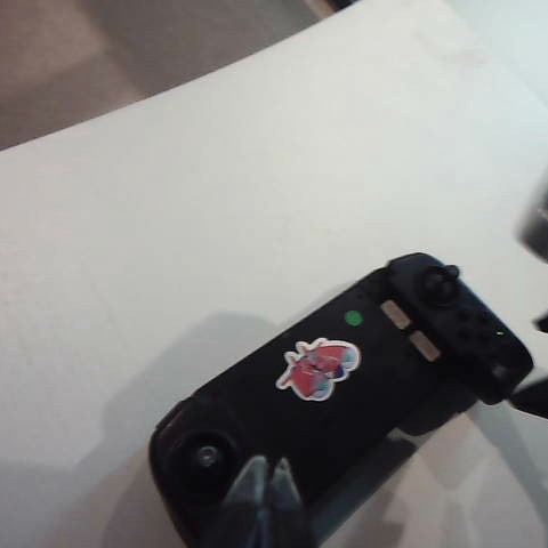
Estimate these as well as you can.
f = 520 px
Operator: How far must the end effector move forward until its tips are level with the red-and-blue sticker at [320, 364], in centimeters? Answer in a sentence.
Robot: The forward distance from the fingertips along the approach axis to the red-and-blue sticker at [320, 364] is 16.7 centimeters.
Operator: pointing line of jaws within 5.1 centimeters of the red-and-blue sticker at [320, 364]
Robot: no
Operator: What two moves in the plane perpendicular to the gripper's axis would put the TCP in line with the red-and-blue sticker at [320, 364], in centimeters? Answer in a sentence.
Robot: To line the gripper up with the red-and-blue sticker at [320, 364] in its own frame, it should move 0.8 centimeters to the right and 10.6 centimeters down.
